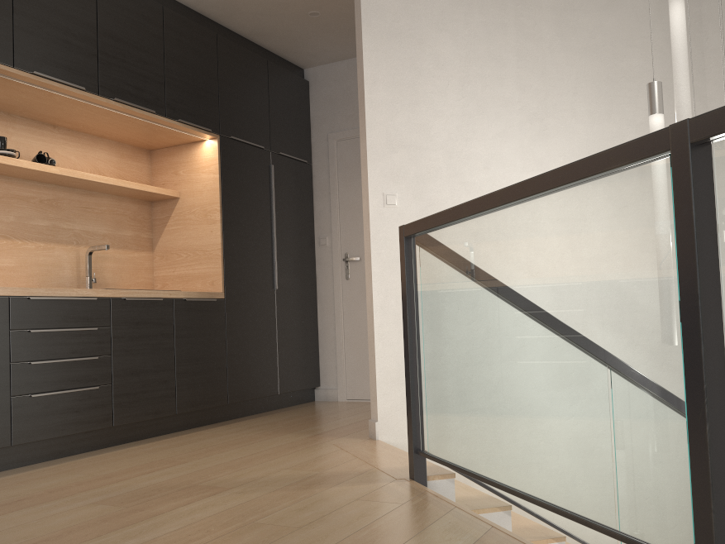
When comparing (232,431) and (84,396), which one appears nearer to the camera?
(84,396)

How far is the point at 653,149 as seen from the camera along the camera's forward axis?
1551 mm

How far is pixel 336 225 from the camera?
5816 millimetres

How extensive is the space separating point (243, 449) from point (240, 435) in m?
0.49

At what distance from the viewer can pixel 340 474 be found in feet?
9.84

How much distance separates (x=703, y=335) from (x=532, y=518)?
294cm

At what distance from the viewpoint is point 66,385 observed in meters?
3.62

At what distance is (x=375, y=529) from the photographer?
86.7 inches

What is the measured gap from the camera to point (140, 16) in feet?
14.0

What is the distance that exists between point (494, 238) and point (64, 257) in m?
3.07

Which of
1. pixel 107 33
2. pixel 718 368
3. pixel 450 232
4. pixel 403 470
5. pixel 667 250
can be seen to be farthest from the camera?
pixel 107 33

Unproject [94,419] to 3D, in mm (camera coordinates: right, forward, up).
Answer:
(-1391, 3760, -766)

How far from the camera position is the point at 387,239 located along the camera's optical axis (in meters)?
3.93

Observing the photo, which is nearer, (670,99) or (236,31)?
(670,99)

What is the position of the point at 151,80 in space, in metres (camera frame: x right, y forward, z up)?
(-1.25, 4.32, 1.13)

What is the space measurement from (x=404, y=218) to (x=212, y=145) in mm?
1625

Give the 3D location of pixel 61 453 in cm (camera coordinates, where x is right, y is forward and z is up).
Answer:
(-151, 362, -91)

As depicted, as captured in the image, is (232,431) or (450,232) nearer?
(450,232)

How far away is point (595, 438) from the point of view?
1788 mm

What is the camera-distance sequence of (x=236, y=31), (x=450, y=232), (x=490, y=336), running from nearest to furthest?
1. (x=490, y=336)
2. (x=450, y=232)
3. (x=236, y=31)

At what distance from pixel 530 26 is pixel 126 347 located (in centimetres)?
294

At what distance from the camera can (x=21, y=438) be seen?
11.0 feet

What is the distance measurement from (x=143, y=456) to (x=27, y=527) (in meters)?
1.23
